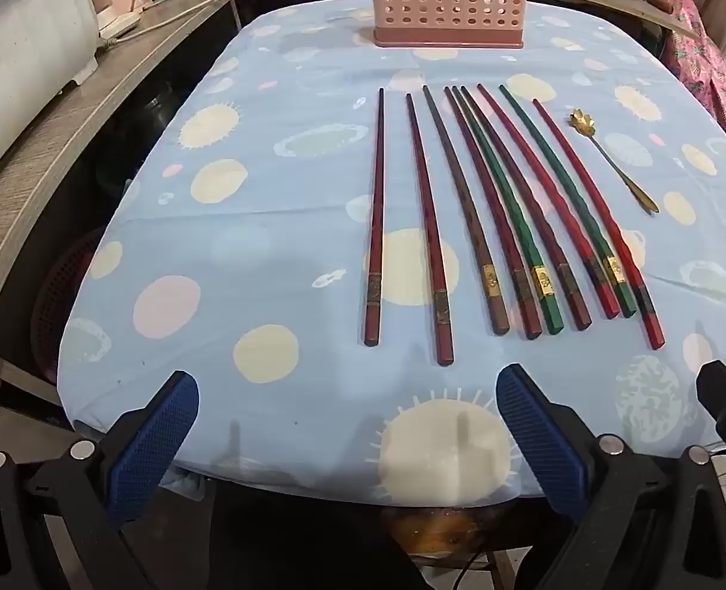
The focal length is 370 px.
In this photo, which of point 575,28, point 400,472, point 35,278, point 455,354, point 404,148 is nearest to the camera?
point 400,472

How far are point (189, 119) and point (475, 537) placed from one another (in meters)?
0.562

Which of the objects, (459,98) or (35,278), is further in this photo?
(35,278)

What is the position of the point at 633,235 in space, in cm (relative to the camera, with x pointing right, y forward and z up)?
(18.7, 19.9, 3.6)

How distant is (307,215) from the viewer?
229 mm

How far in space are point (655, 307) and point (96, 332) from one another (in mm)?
361

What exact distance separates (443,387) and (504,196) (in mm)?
133

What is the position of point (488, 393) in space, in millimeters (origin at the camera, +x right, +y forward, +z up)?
(61, 165, -48)

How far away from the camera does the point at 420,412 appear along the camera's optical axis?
0.165 meters

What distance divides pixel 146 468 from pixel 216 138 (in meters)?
0.291

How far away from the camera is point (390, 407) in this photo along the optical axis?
0.167m

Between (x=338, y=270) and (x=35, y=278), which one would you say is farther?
(x=35, y=278)

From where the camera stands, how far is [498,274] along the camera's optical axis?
197 mm

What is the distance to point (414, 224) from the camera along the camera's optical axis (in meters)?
0.218

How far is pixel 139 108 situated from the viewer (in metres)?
0.461

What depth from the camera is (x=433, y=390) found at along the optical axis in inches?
6.67

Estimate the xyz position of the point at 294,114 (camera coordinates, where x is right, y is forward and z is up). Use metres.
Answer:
(-0.060, 0.288, 0.157)

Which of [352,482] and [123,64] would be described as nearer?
[352,482]

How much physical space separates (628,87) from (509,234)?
12.20 inches

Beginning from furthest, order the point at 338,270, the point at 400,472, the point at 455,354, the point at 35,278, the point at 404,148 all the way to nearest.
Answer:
the point at 35,278 > the point at 404,148 > the point at 338,270 > the point at 455,354 > the point at 400,472

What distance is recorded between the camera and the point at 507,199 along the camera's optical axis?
219 millimetres

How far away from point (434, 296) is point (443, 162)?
0.108 m

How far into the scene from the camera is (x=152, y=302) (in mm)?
206
